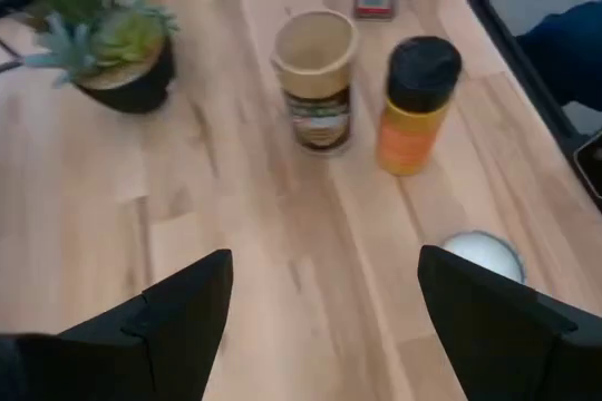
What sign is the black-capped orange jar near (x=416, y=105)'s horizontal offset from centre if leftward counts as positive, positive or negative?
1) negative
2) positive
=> 1)
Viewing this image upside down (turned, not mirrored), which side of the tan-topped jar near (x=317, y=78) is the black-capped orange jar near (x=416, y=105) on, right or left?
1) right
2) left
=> 2)
